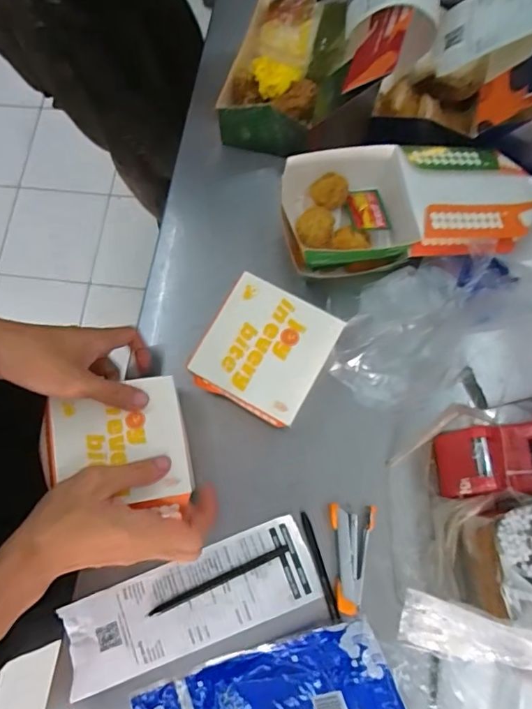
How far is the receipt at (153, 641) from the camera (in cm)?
44.6
